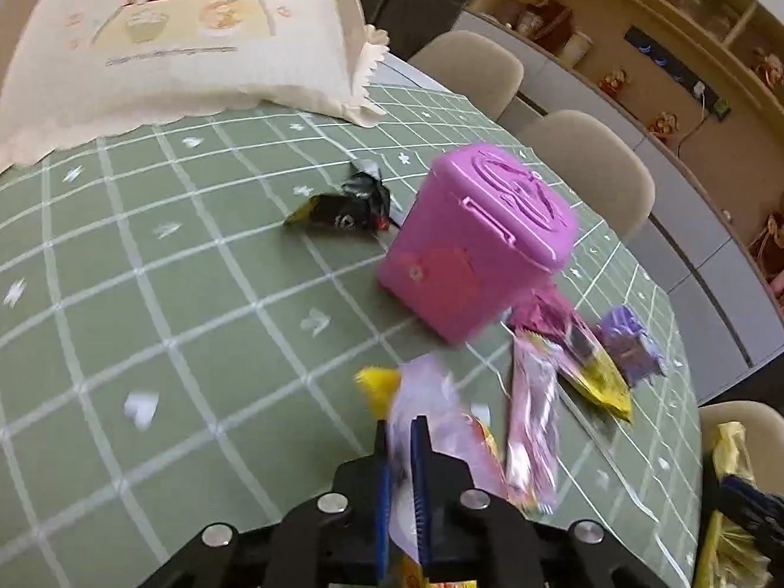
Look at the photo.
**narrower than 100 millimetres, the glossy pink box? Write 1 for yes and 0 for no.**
1

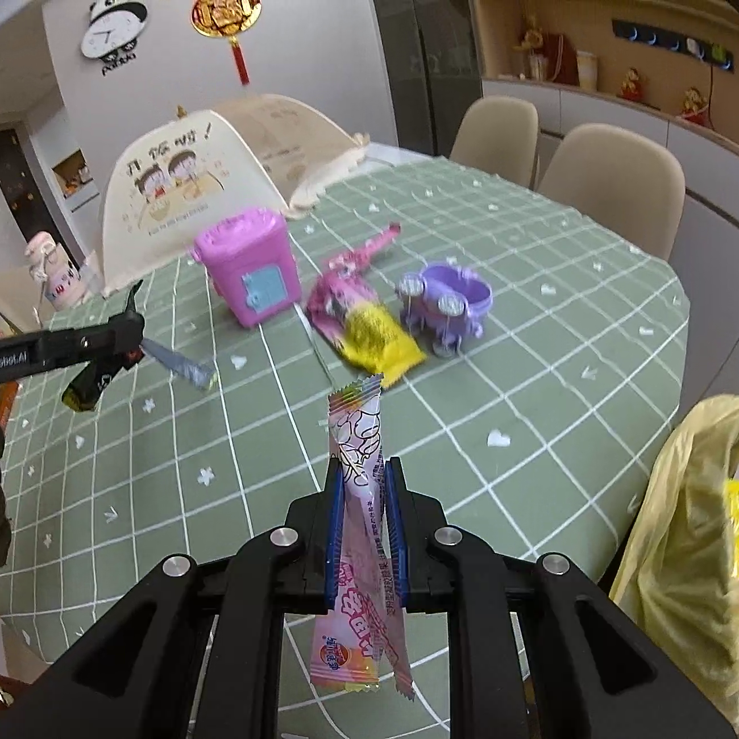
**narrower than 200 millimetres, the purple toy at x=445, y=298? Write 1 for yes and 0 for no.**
1

